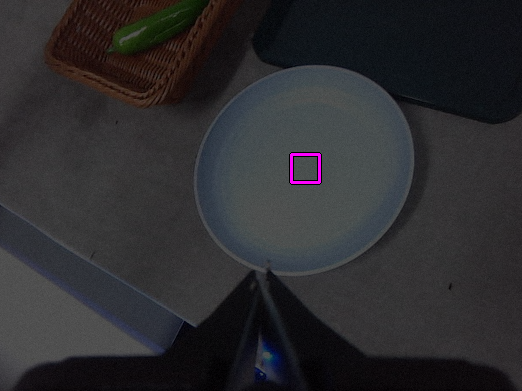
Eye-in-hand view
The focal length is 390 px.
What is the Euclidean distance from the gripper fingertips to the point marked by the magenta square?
25.9 centimeters
